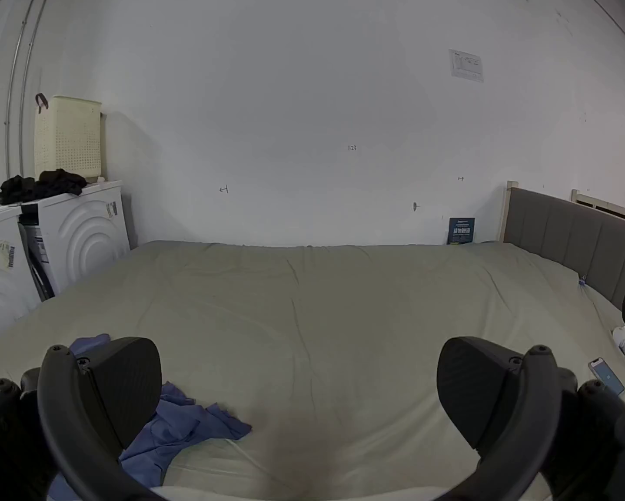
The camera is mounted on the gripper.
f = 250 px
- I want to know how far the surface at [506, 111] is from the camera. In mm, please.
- 985 millimeters
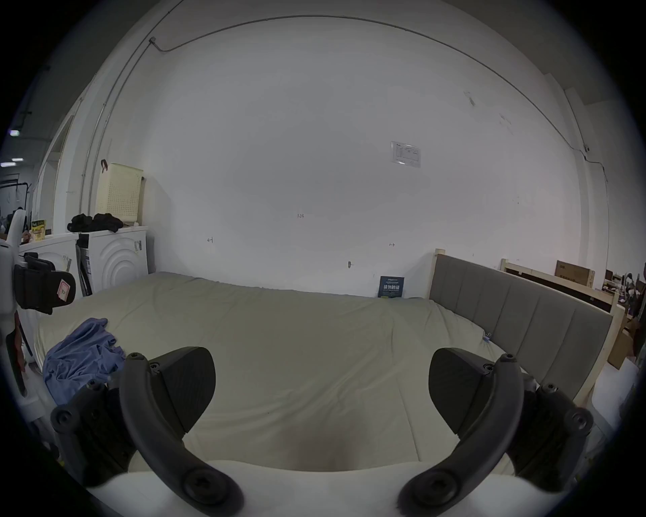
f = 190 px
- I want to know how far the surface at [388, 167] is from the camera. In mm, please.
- 1128 millimeters
